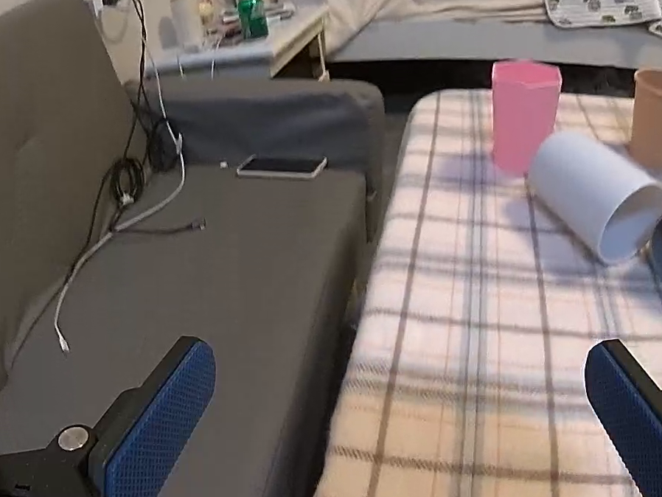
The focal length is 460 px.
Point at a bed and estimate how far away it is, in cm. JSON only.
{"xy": [526, 3], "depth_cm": 132.4}
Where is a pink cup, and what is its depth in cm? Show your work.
Position in the image: (524, 121)
Endpoints: (492, 118), (556, 118)
Apparent span = 556 - 492 = 64 px
Physical span ≈ 5.8 cm
Depth = focal length * physical span / apparent span = 460 * 5.8 / 64 = 41.7 cm
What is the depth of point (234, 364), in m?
0.498
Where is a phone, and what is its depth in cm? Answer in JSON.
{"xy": [281, 167], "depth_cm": 83.4}
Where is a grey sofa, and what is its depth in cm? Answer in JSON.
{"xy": [46, 240], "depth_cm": 58.0}
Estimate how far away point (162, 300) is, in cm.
57.7
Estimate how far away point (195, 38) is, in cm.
107.5
